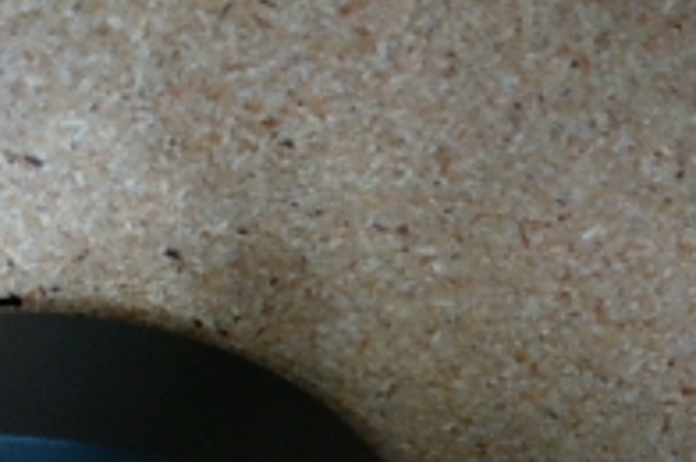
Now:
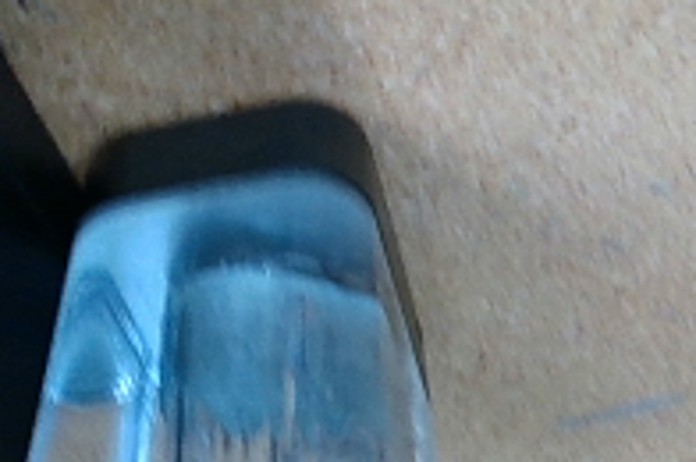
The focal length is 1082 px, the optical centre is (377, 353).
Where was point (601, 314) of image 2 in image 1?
out of view
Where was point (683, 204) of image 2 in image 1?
out of view
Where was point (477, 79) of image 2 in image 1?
out of view
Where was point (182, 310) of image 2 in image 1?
out of view
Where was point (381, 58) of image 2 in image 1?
out of view
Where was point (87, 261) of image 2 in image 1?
out of view
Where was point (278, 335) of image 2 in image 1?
out of view
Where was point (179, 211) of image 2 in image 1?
out of view
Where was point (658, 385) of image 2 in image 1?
out of view
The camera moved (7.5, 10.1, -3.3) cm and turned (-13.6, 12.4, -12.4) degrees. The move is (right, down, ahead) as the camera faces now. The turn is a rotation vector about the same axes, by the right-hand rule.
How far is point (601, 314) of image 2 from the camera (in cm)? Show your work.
Same point in image 1: out of view, so can't triangulate
Depth ≈ 34.9 cm
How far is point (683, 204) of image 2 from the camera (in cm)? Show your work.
Same point in image 1: out of view, so can't triangulate
Depth ≈ 31.4 cm
